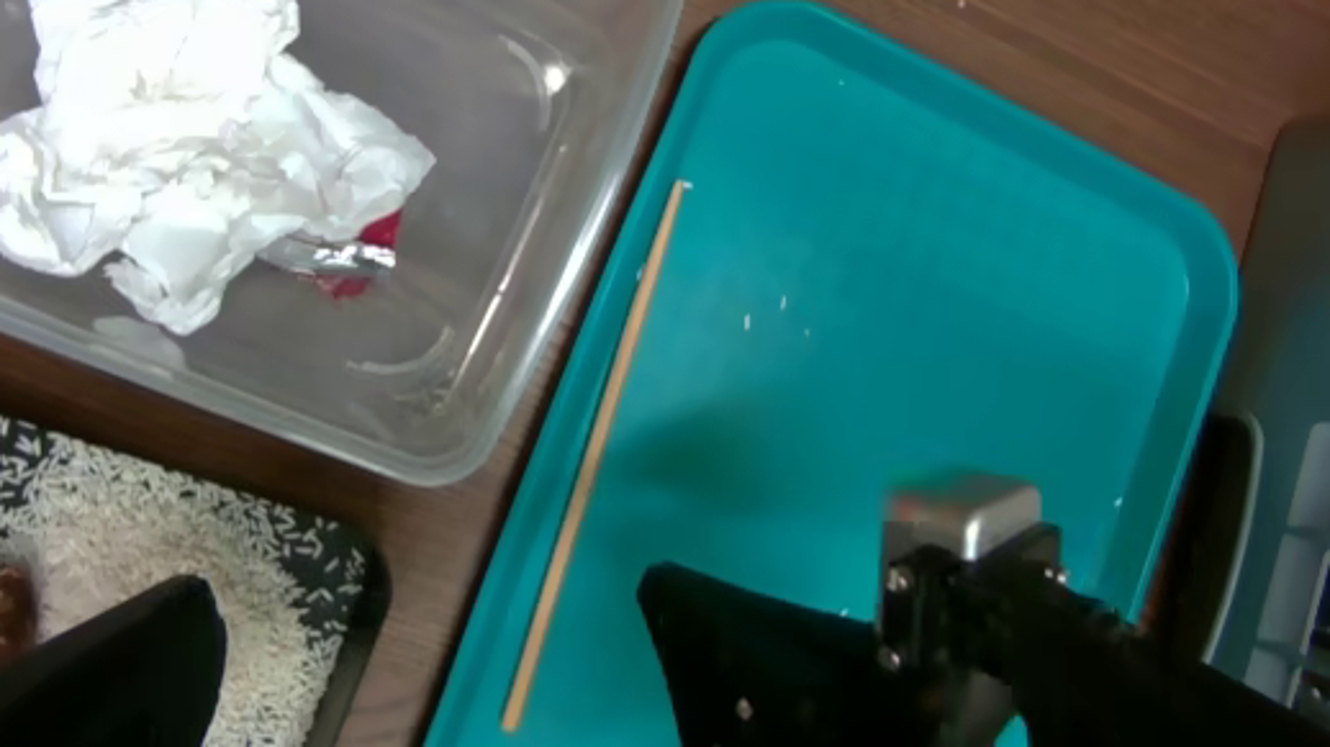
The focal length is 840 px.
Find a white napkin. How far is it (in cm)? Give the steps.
Location: (186, 121)
Endpoints: (26, 266), (299, 25)
Span in the image = sqrt((299 - 26)**2 + (266 - 25)**2) = 364 px
Actual span ~ 11.7 cm
Depth = focal length * actual span / span in the image = 840 * 11.7 / 364 = 27.0 cm
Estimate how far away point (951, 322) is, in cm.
39.5
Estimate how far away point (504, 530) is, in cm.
33.9
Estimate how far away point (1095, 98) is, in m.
0.416
